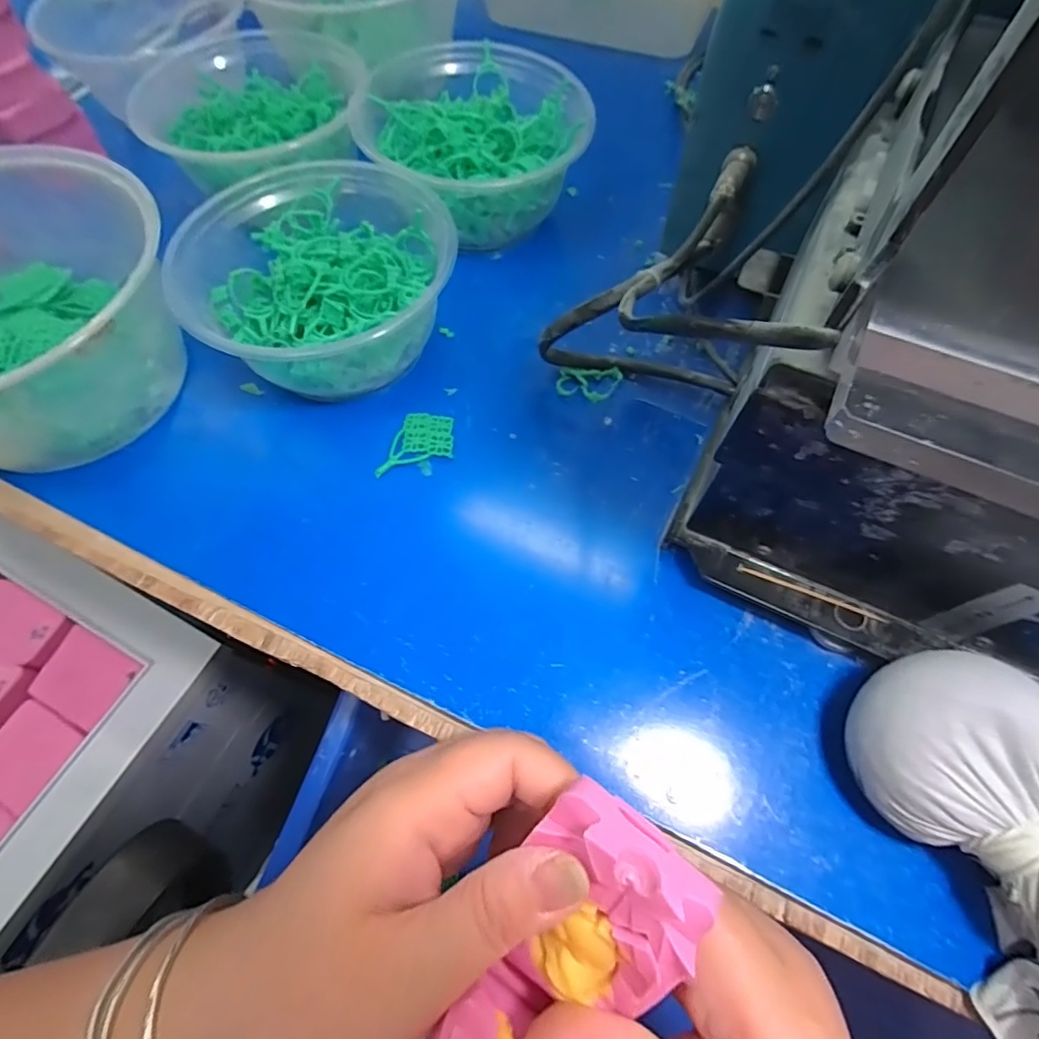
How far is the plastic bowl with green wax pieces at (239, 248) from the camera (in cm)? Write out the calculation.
Edge pixels: (161, 268), (453, 268)
Physical size: about 15.5 cm
Apparent size = 453 - 161 = 292 px
Focal length: about 550 px
Distance from the camera = focal length * physical size / apparent size = 550 * 15.5 / 292 = 29.2 cm
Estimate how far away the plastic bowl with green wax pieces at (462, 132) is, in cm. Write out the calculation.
Edge pixels: (382, 63), (546, 215)
Physical size: about 13.6 cm
Apparent size = sqrt((546 - 382)^2 + (215 - 63)^2) = 224 px
Distance from the camera = focal length * physical size / apparent size = 550 * 13.6 / 224 = 33.4 cm
